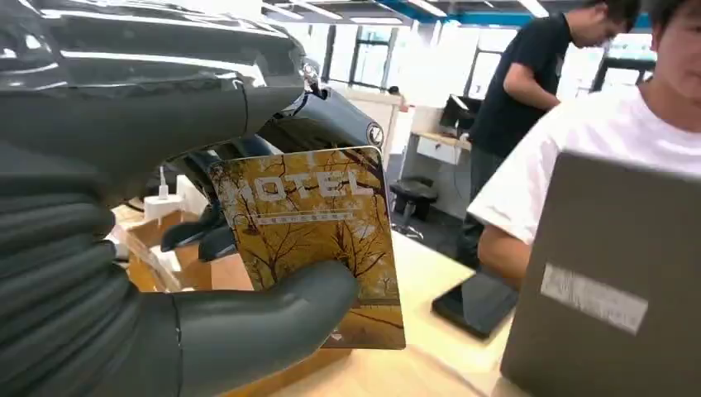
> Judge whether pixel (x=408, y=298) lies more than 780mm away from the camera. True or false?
False
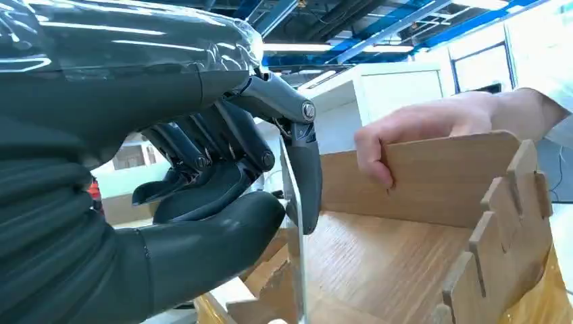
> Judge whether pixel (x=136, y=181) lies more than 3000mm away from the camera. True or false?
False
